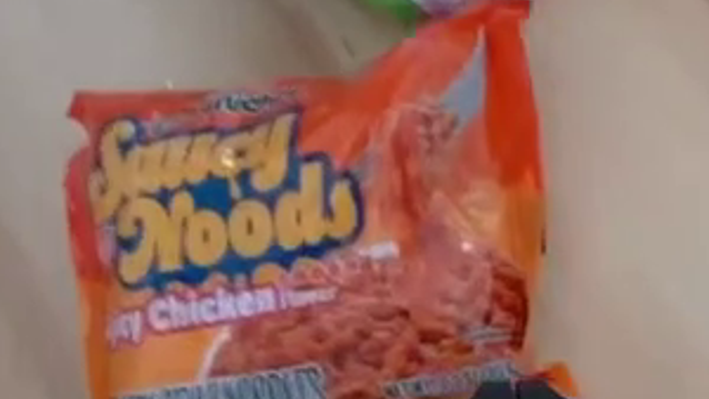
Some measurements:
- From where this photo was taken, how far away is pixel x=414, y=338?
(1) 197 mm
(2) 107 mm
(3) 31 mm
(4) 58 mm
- (1)
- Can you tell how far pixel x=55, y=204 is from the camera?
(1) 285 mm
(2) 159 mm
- (1)
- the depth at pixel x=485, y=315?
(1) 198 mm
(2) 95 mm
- (1)
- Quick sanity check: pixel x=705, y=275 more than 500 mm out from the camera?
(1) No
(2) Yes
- (1)
